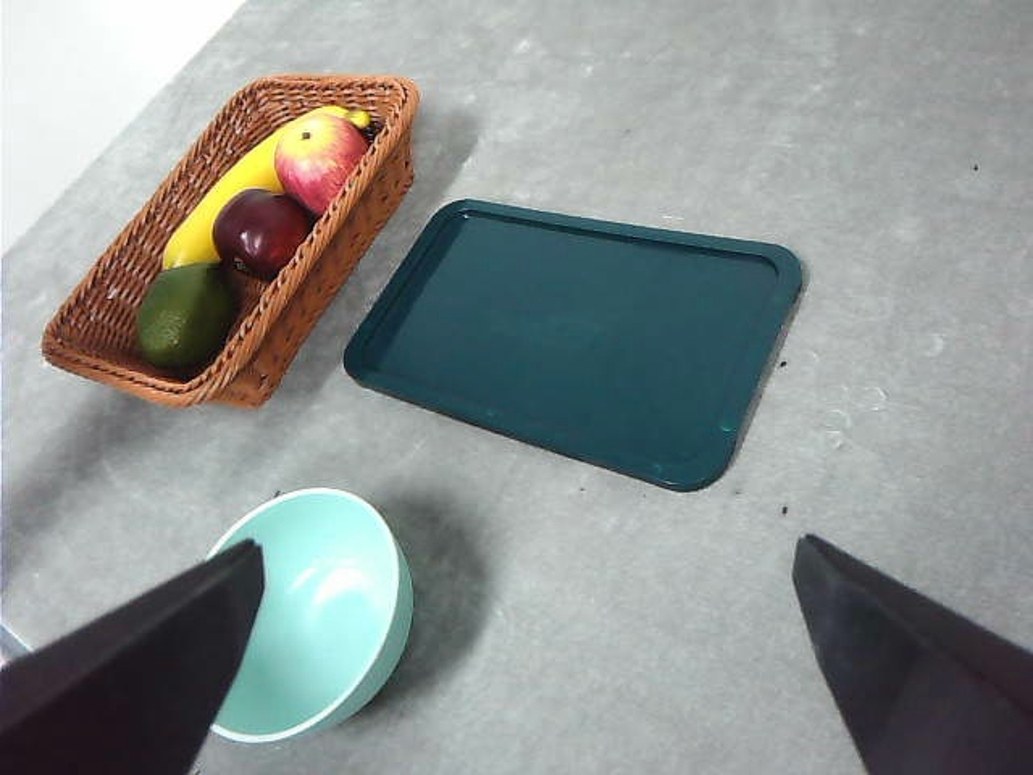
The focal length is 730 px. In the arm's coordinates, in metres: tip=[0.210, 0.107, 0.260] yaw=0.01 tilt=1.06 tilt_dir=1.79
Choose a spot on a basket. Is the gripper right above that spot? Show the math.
Basket: at (325, 260)
Where the gripper would land: below the image
Offset right in the image ≈ -0.217 m
Offset up in the image ≈ 0.325 m
Image right, in the arm's axes = (cos(yaw), sin(yaw)) = (cos(0.01), sin(0.01)) = (1.000, 0.010)
Image up, in the arm's axes = (-sin(yaw), cos(yaw)) = (-0.010, 1.000)
Move = offset right · image right + offset up · image up = -0.217 · (1.000, 0.010) + 0.325 · (-0.010, 1.000) = (-0.220, 0.323) m
Goal = tip + move = (0.210, 0.107) + (-0.220, 0.323) = (-0.010, 0.430) m
Distance to move = √((-0.220)² + 0.323²) = 0.391 m
Lined up (within 0.02 m)? 0.391 ≥ 0.02, so no
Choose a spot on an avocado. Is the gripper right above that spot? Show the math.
Avocado: at (186, 315)
Where the gripper would land: below the image
Offset right in the image ≈ -0.301 m
Offset up in the image ≈ 0.280 m
Image right, in the arm's axes = (cos(yaw), sin(yaw)) = (cos(0.01), sin(0.01)) = (1.000, 0.010)
Image up, in the arm's axes = (-sin(yaw), cos(yaw)) = (-0.010, 1.000)
Move = offset right · image right + offset up · image up = -0.301 · (1.000, 0.010) + 0.280 · (-0.010, 1.000) = (-0.304, 0.277) m
Goal = tip + move = (0.210, 0.107) + (-0.304, 0.277) = (-0.094, 0.384) m
Distance to move = √((-0.304)² + 0.277²) = 0.411 m
Lined up (within 0.02 m)? 0.411 ≥ 0.02, so no
